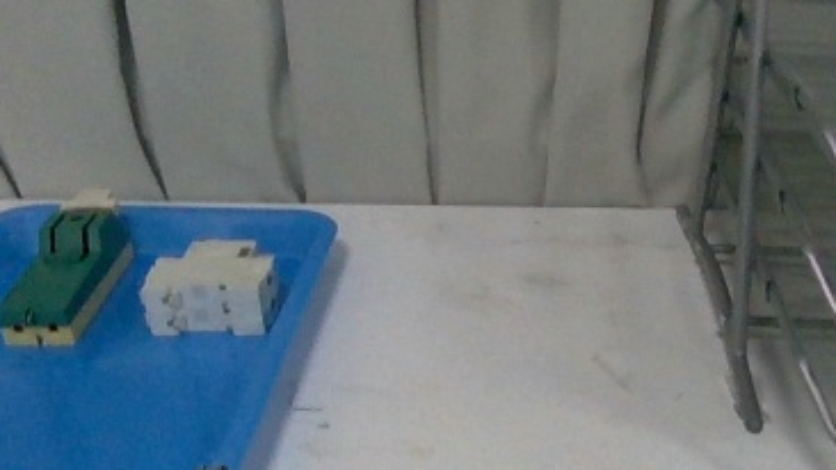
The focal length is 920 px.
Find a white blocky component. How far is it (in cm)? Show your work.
Location: (218, 288)
Edges: (142, 289), (277, 286)
Span in pixels = sqrt((277 - 142)^2 + (289 - 286)^2) = 135 px
Physical span: about 8.4 cm
Distance from the camera = focal length * physical span / span in pixels = 920 * 8.4 / 135 = 57.2 cm
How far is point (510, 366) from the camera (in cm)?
57.6
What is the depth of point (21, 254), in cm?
67.8
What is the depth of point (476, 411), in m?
0.537
